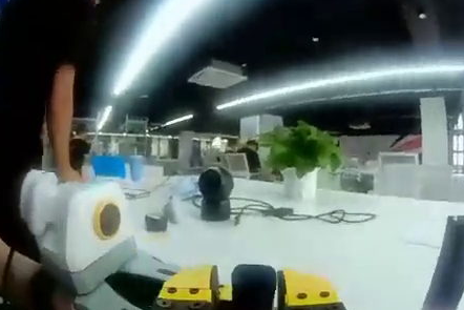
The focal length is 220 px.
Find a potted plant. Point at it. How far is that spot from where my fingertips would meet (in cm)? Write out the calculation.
Where the fingertips would meet: at (275, 253), depth ≈ 12.8 cm
Potted plant: at (303, 149), depth ≈ 81.5 cm
Ahead = object depth - fingertip depth = 81.5 - 12.8 = 68.7 cm
Right of the fingertips ≈ 16.2 cm
Down from the fingertips ≈ -10.2 cm
Distance = √(ahead² + right² + down²) = √(68.7² + 16.2² + (-10.2)²) = 71.3 cm
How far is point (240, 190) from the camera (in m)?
1.06
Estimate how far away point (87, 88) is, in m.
3.67
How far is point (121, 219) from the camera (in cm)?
13.0
